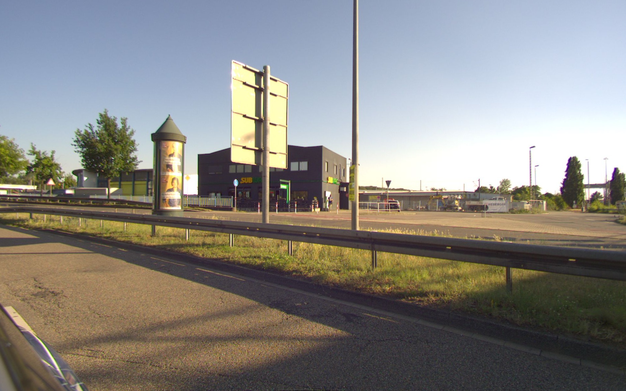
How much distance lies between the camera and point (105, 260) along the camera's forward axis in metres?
7.70

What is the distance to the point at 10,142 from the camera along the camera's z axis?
93.4 feet

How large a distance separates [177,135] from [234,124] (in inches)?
324

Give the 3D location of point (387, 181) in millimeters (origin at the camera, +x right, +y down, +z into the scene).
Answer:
(8041, -1260, 32987)

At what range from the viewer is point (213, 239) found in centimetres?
992

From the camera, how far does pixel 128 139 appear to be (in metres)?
36.1

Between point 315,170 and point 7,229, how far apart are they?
27.3 metres

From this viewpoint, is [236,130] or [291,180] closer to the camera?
[236,130]

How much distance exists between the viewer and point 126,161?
3578 centimetres

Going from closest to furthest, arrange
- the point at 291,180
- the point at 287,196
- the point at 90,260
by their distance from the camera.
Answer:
the point at 90,260 → the point at 287,196 → the point at 291,180

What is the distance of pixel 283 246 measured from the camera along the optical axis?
336 inches

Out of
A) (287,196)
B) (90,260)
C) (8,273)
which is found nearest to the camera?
(8,273)

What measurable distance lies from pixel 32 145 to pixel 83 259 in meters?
43.5

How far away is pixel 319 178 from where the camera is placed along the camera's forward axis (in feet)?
122

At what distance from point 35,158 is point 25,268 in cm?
4309

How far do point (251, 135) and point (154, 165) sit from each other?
863 cm

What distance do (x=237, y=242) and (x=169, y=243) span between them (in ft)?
6.05

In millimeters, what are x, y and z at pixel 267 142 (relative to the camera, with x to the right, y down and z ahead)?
(-1325, -1636, 10507)

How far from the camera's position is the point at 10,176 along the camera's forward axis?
27.3 m

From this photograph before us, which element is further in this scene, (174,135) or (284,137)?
(174,135)

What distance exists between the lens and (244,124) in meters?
10.2

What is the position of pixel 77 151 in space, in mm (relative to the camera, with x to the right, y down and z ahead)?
(-24481, -4411, 34462)

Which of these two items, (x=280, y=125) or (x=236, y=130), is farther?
(x=280, y=125)
